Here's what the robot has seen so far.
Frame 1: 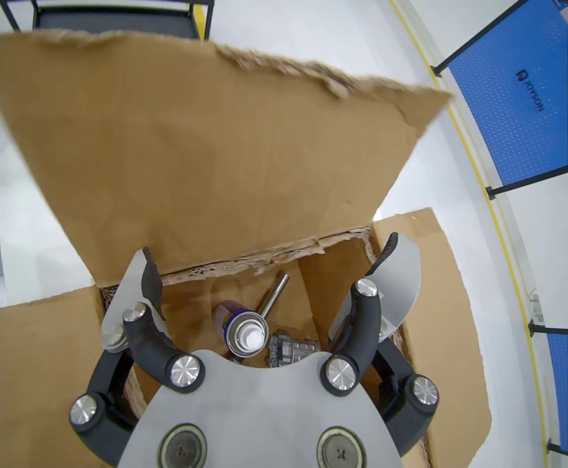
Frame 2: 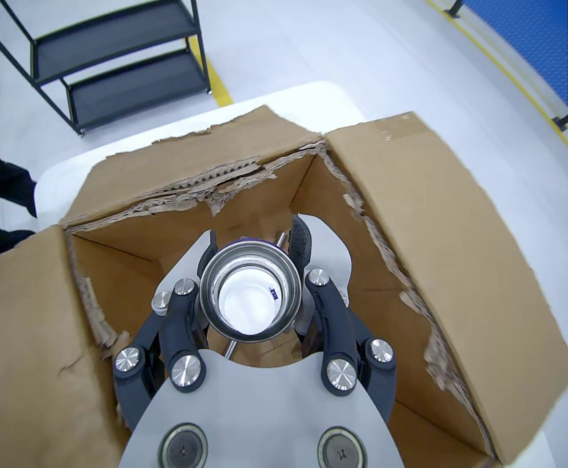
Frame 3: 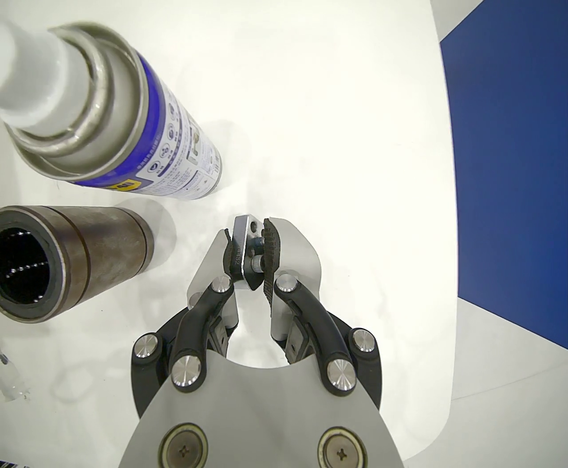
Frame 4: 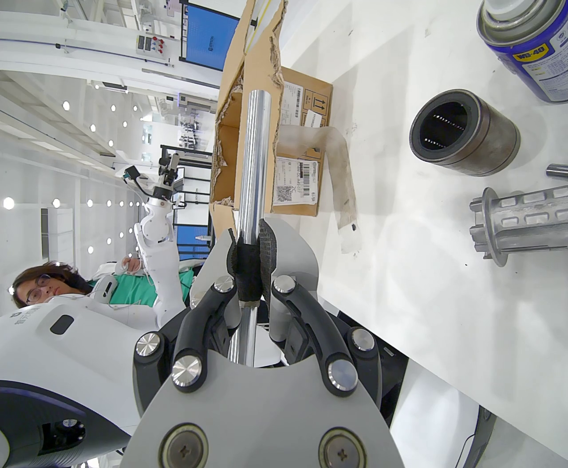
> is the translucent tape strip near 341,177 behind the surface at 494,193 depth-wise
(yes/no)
Yes
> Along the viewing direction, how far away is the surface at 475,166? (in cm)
15 cm
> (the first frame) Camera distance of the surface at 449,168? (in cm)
180 cm
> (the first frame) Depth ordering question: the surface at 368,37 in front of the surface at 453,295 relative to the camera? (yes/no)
No
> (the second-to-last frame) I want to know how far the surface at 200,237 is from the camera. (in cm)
15 cm
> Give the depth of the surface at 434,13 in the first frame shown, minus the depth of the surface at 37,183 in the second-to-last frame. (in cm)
181 cm
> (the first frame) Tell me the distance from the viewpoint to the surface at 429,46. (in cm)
212 cm
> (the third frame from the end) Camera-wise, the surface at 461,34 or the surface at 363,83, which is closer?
The surface at 363,83
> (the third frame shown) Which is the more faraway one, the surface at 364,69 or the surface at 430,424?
The surface at 430,424
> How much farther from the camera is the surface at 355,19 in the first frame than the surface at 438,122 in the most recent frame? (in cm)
164 cm
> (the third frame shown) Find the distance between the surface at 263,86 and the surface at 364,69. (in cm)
7 cm
